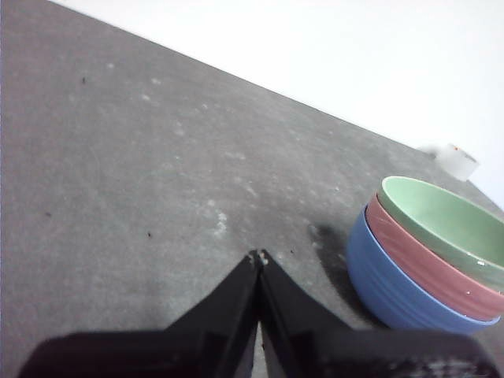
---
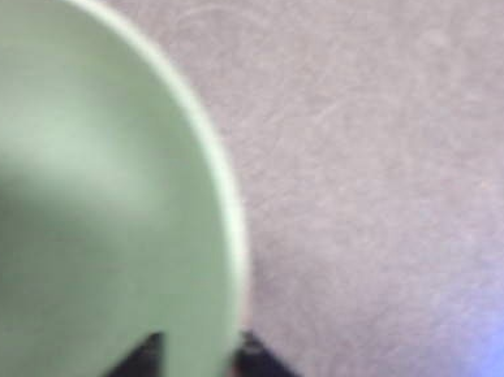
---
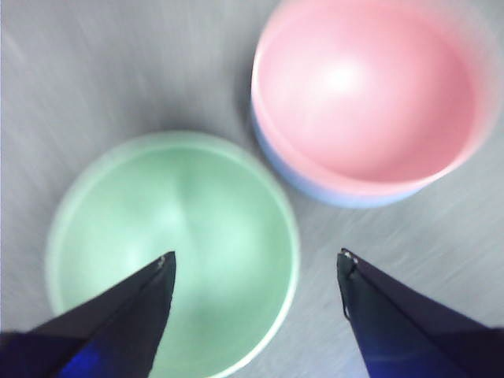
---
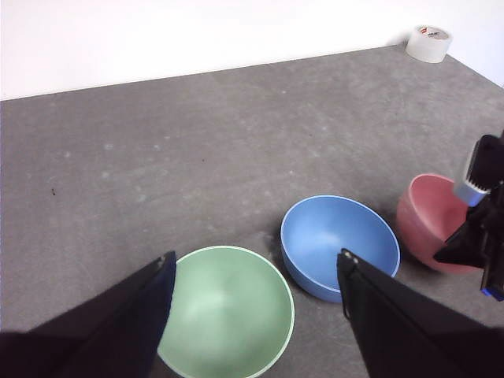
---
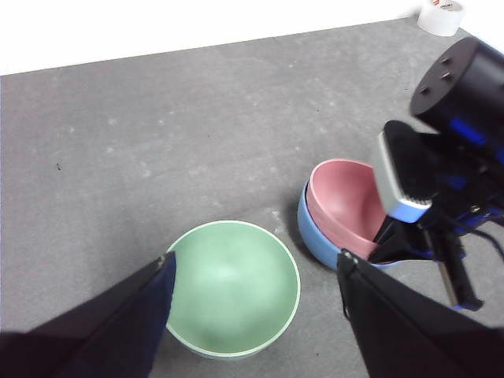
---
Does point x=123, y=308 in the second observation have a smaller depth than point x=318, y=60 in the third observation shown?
Yes.
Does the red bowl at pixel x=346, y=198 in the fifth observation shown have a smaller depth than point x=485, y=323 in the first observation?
No.
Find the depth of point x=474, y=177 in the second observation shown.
Roughly 27.2 cm.
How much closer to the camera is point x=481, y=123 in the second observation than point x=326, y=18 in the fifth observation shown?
62.4 cm.
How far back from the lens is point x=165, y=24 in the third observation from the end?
Roughly 33.9 cm.
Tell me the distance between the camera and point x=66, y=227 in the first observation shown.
Roughly 25.7 cm.
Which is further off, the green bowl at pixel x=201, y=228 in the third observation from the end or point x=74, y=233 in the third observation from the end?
The green bowl at pixel x=201, y=228 in the third observation from the end.
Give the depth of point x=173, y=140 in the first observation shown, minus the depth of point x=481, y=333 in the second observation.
17.0 cm.
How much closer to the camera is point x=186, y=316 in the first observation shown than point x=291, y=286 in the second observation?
16.7 cm.
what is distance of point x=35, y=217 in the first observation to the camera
Roughly 25.1 cm.
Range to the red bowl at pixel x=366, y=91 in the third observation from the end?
Roughly 30.6 cm.
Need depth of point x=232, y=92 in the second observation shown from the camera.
Roughly 26.9 cm.
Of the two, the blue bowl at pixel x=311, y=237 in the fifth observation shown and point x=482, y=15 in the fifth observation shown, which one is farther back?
Point x=482, y=15 in the fifth observation shown.
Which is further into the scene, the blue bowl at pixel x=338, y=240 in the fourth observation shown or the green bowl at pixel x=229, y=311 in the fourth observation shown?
The blue bowl.
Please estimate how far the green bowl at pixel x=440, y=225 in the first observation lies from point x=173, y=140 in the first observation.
Roughly 32.0 cm.
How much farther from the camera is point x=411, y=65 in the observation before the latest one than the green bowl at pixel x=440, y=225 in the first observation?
56.7 cm.
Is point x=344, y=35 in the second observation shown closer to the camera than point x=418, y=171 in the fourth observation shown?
Yes.
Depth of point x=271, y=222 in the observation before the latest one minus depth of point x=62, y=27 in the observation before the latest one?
Roughly -10.1 cm.
